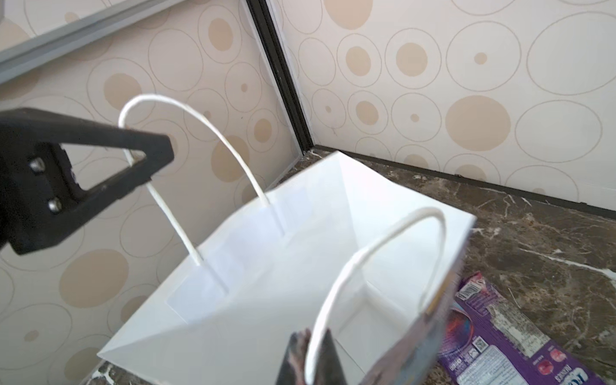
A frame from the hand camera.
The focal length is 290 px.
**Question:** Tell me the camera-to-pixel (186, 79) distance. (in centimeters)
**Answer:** Looks like 56.9 centimetres.

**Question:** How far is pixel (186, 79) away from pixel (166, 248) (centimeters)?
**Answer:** Close to 33.2 centimetres.

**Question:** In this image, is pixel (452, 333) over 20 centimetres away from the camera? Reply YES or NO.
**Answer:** YES.

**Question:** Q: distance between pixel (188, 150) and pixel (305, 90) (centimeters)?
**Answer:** Around 31.8 centimetres.

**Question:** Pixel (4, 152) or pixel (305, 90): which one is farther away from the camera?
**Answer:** Pixel (305, 90) is more distant.

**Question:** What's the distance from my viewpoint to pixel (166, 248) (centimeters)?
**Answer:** Around 62.4 centimetres.

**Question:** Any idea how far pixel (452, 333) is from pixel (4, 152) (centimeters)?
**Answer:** About 41.9 centimetres, straight-line.

